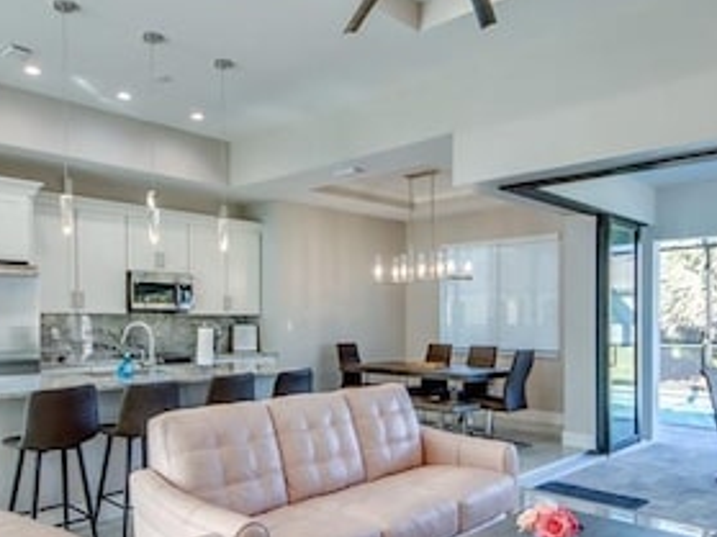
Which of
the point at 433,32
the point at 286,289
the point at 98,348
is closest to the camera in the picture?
the point at 433,32

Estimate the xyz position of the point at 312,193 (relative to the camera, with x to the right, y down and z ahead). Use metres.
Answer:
(-0.59, -0.87, 7.87)

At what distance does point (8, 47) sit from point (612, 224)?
5684mm

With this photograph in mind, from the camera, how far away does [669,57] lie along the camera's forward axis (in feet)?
13.7

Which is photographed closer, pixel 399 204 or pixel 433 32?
pixel 433 32

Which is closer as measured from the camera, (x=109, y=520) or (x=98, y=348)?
(x=109, y=520)

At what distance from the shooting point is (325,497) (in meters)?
3.15

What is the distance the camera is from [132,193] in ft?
22.7

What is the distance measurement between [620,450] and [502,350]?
249 centimetres

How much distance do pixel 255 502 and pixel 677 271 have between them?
665 centimetres

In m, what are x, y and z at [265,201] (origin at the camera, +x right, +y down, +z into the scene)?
(-1.16, -0.78, 7.93)

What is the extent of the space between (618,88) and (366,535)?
10.8 feet

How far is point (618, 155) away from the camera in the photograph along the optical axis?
172 inches

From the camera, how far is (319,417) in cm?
338

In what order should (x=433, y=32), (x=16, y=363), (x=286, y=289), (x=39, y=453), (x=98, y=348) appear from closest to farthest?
1. (x=39, y=453)
2. (x=433, y=32)
3. (x=16, y=363)
4. (x=98, y=348)
5. (x=286, y=289)

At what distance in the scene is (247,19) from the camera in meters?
4.23

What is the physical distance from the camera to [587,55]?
14.8ft

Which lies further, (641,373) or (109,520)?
(641,373)

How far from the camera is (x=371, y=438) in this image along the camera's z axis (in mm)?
3602

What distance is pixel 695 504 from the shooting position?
4652 mm

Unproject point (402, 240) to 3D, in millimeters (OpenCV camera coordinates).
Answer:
(634, -385, 9931)

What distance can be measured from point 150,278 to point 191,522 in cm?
467

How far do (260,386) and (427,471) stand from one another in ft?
6.23
